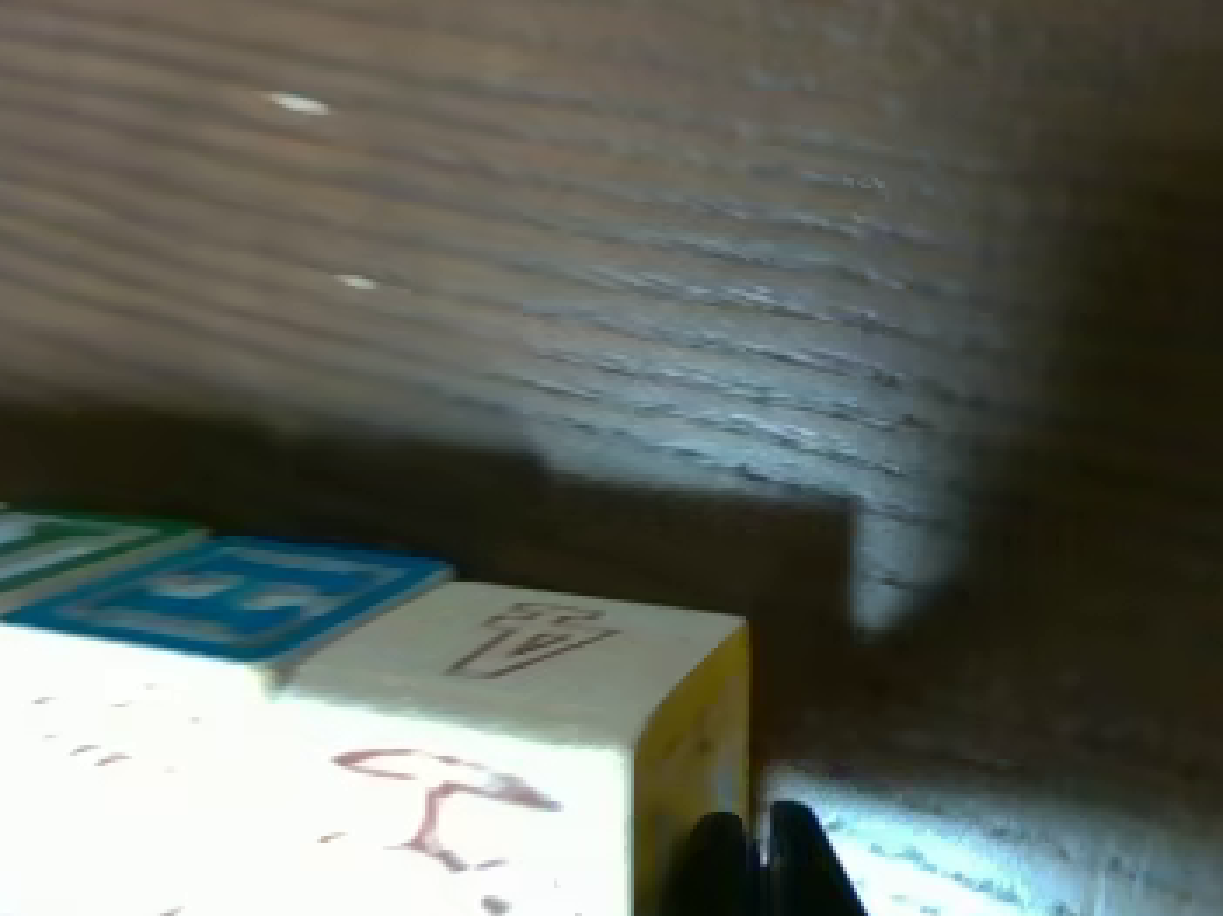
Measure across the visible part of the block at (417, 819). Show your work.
Real size ≈ 3.1 cm
Edges: (269, 800), (670, 853)
Apparent size = √((670 − 269)² + (853 − 800)²) = 404 px
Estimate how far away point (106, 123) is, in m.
0.115
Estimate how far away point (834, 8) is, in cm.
9.1
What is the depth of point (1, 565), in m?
0.103
